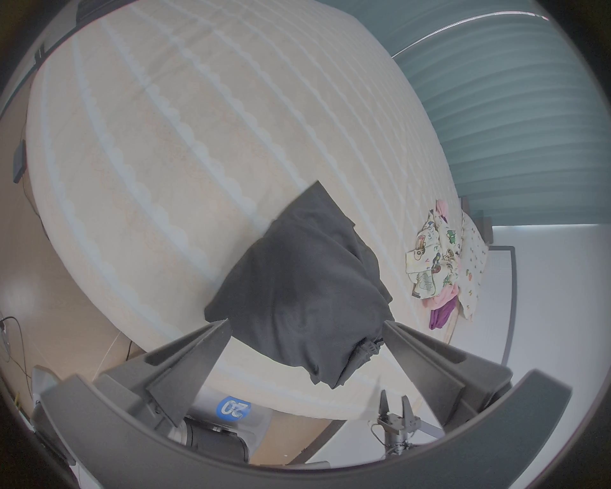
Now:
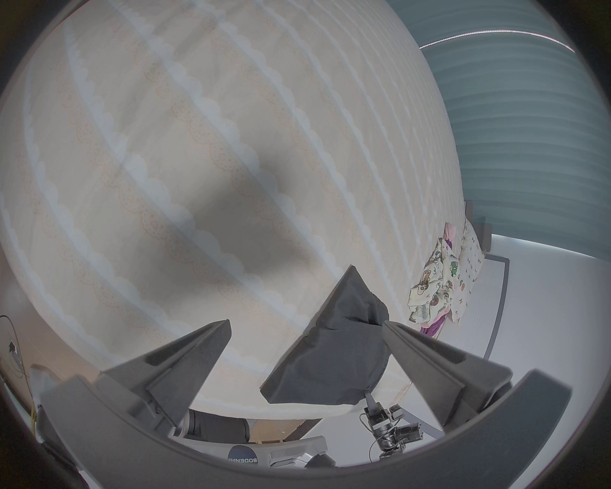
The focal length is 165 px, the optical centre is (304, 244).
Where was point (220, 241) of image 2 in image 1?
[194, 131]
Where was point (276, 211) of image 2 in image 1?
[241, 121]
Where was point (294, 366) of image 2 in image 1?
[251, 279]
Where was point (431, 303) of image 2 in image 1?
[433, 270]
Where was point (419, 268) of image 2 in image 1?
[411, 231]
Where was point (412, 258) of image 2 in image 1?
[399, 215]
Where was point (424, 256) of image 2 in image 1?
[414, 220]
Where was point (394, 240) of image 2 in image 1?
[368, 182]
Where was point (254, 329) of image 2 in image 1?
[208, 213]
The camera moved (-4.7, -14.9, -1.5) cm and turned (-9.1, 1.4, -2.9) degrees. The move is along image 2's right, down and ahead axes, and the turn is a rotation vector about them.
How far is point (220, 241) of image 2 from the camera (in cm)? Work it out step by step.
In image 1: (194, 131)
Lens distortion: too large to triangulate
Depth by eye ≈ 13.0 cm
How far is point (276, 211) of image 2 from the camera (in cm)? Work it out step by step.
In image 1: (241, 121)
Lens distortion: too large to triangulate
Depth by eye ≈ 15.5 cm
